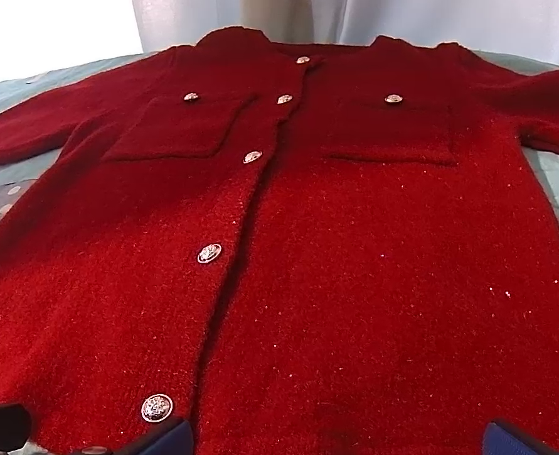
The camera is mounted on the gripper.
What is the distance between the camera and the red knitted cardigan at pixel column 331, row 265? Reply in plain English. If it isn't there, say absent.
Along the camera's viewing axis, the red knitted cardigan at pixel column 331, row 265 is 27.1cm out.

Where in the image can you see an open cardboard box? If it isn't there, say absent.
absent

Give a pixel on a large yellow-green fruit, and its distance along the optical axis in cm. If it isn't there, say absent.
absent

